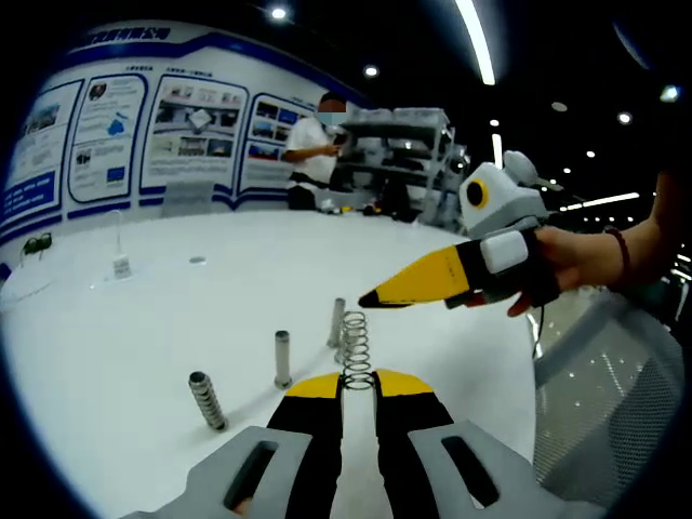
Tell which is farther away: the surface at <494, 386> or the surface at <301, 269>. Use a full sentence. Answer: Of the surface at <494, 386> and the surface at <301, 269>, the more remote from the camera is the surface at <301, 269>.
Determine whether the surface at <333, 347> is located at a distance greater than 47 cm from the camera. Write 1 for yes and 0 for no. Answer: 0
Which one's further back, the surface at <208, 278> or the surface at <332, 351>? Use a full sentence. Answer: Of the surface at <208, 278> and the surface at <332, 351>, the one with the larger depth is the surface at <208, 278>.
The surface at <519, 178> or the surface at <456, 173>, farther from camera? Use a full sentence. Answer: As for the surface at <519, 178> and the surface at <456, 173>, the farther away is the surface at <456, 173>.
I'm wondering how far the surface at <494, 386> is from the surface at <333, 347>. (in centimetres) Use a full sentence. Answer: distance from the surface at <333, 347> to the surface at <494, 386> is roughly 19.7 cm
